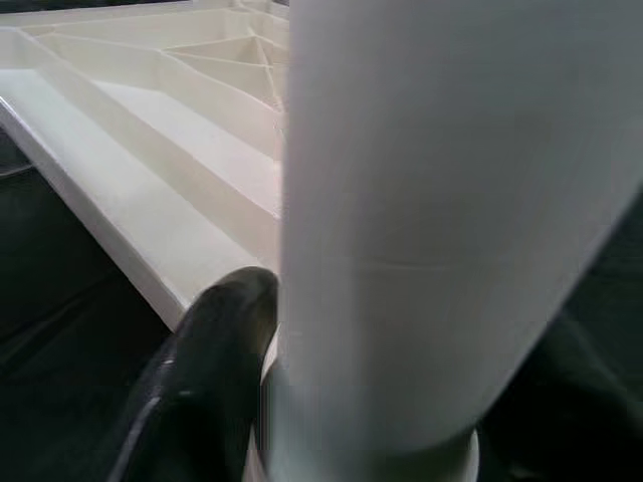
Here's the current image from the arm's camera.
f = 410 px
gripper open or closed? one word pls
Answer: open
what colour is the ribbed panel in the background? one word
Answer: white
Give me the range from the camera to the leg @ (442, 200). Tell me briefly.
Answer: Approximately 5.2 cm.
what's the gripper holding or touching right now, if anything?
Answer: a thick white cylindrical piece
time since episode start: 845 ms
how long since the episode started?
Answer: 845 ms
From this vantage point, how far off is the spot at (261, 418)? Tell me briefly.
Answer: Roughly 6.9 cm from the viewpoint.
